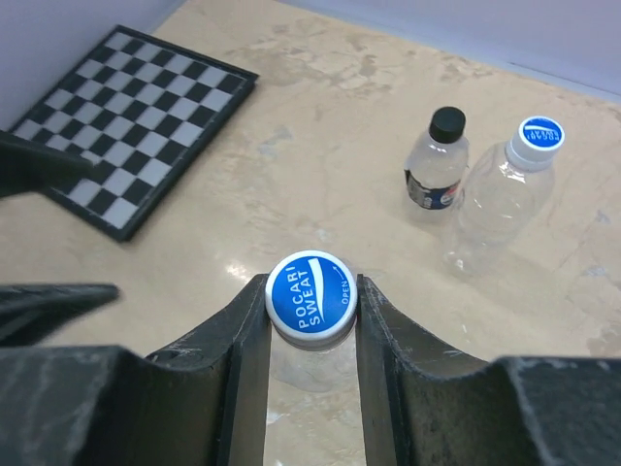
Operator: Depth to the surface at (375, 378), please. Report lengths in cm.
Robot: 9.6
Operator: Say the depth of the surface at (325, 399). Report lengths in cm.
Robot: 39.4
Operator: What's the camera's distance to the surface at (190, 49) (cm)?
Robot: 65.2
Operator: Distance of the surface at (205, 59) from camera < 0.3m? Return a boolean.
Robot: False
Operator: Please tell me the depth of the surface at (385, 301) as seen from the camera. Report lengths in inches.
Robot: 4.5
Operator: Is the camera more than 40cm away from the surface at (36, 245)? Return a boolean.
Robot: True
